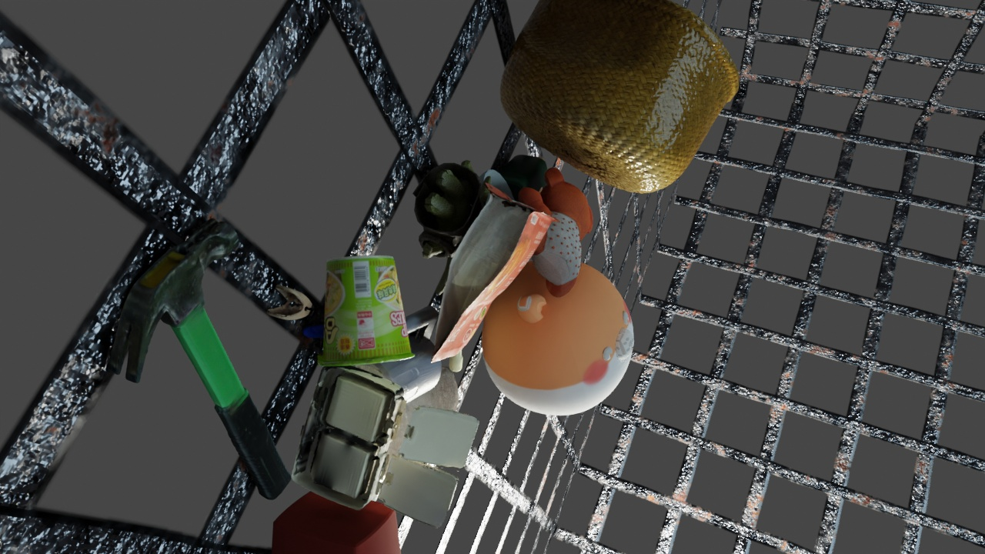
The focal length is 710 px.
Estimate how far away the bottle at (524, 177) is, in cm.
113.5
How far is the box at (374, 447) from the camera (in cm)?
77.7
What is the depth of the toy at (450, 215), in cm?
90.0
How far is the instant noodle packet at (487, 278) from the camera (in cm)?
89.1
